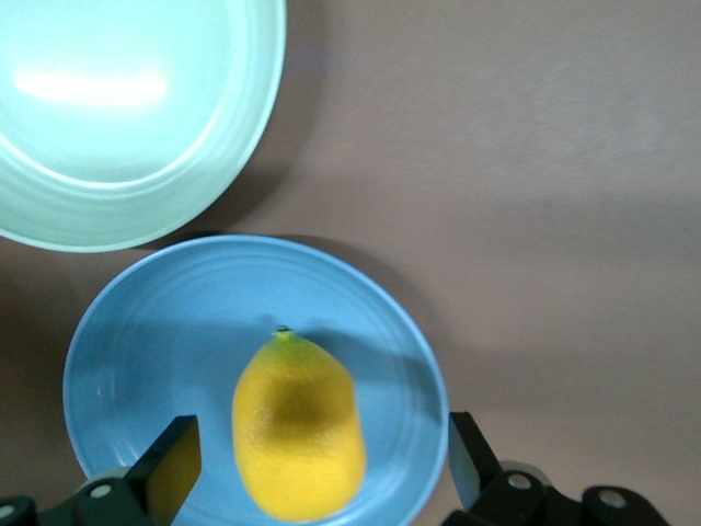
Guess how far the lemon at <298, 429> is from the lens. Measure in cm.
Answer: 17.2
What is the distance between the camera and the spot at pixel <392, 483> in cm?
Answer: 22.5
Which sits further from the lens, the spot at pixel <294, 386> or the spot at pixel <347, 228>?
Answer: spot at pixel <347, 228>
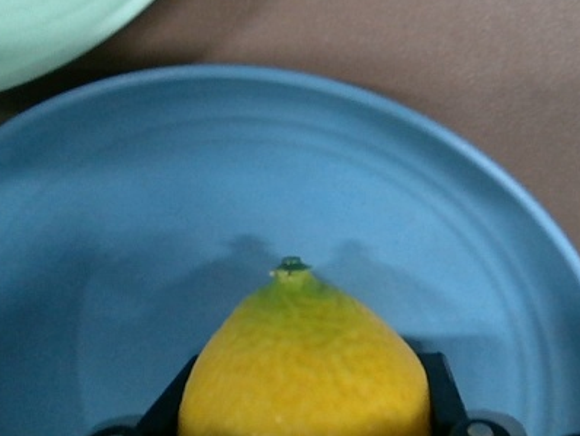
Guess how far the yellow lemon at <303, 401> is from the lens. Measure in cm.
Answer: 10.9
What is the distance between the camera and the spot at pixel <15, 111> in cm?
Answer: 15.8
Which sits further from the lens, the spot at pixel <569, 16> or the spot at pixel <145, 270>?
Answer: spot at pixel <145, 270>
